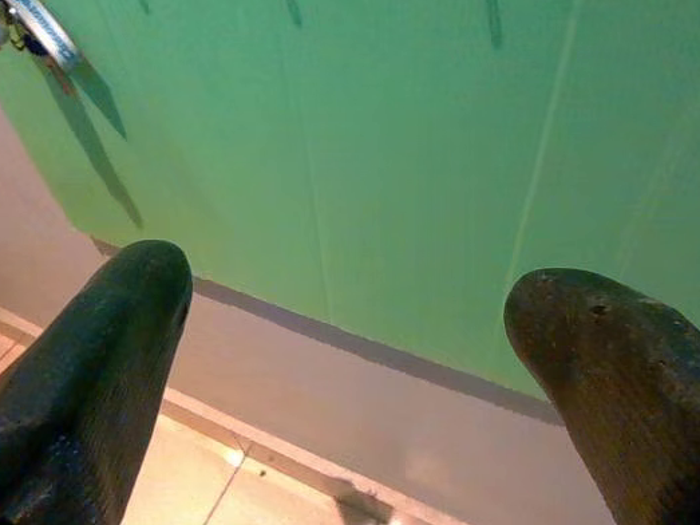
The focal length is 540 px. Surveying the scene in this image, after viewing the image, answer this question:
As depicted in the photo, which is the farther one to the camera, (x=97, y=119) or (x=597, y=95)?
(x=97, y=119)

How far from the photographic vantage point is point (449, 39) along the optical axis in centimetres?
21.8

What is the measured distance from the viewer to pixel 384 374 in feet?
1.529

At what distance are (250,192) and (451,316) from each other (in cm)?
15.2

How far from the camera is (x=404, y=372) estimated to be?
0.448 m

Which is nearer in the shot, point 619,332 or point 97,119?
point 619,332

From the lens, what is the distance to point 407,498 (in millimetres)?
707

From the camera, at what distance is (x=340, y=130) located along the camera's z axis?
277mm

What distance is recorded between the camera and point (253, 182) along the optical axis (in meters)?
0.340

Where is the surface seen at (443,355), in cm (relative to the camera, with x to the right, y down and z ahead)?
(6.5, 6.6, 38.7)

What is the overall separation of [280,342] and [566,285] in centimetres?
44.3

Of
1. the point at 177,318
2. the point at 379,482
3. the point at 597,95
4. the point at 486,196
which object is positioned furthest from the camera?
the point at 379,482

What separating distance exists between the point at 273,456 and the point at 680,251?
674 millimetres

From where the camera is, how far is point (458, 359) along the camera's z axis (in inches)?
15.01

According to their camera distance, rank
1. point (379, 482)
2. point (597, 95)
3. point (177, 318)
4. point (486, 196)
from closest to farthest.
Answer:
point (177, 318), point (597, 95), point (486, 196), point (379, 482)

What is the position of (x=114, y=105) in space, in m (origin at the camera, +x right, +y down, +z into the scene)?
(-0.157, -0.104, 0.345)

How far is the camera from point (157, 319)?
82 millimetres

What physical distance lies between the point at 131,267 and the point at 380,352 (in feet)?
1.205

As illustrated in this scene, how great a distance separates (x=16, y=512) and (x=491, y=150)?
0.230m

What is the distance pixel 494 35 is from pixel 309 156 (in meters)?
0.123

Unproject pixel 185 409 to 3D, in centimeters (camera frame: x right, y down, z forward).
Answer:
(-25.7, 22.7, 82.2)

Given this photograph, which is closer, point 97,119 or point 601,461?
point 601,461

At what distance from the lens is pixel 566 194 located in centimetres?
24.6
